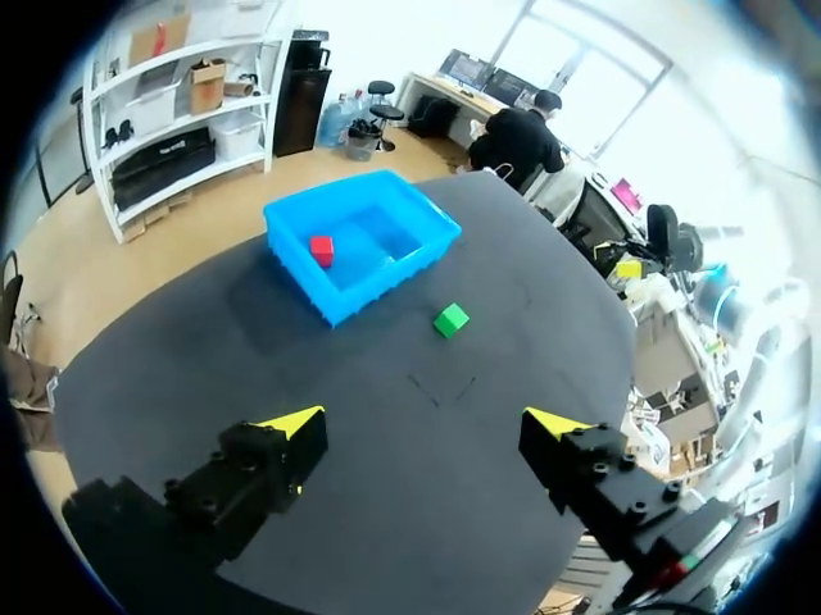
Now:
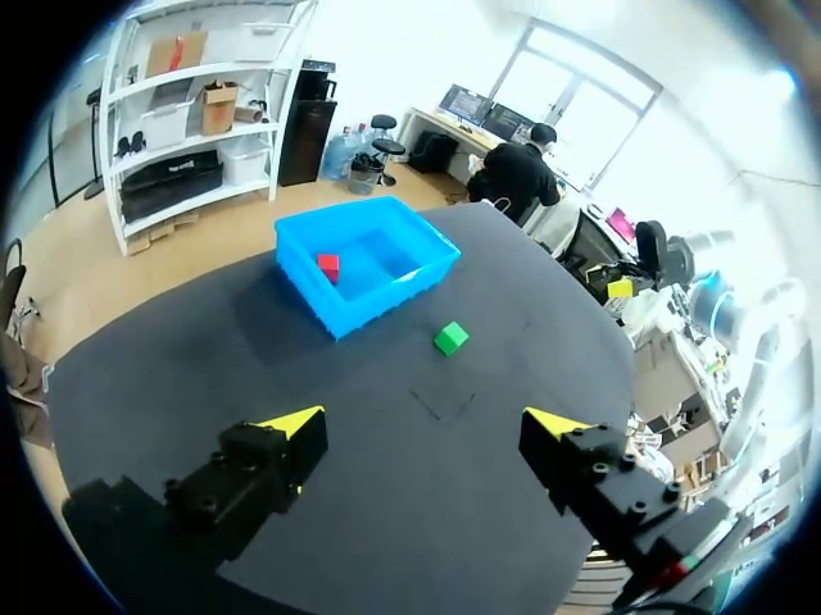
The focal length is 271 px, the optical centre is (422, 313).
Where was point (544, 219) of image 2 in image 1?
[547, 186]
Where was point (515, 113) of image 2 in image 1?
[518, 78]
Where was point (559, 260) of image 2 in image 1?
[562, 230]
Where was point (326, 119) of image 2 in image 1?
[321, 88]
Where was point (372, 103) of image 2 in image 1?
[368, 69]
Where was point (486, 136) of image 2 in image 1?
[488, 101]
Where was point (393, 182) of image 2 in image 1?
[392, 147]
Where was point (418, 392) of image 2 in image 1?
[418, 378]
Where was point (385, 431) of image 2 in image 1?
[384, 419]
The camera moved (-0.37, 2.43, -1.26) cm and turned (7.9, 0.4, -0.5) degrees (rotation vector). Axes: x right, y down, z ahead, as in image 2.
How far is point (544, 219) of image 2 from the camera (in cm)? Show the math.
Same point in image 1: (547, 186)
Lens distortion: too large to triangulate
Depth ≈ 273.7 cm
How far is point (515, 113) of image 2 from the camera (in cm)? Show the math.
Same point in image 1: (518, 78)
Lens distortion: too large to triangulate
Depth ≈ 212.9 cm
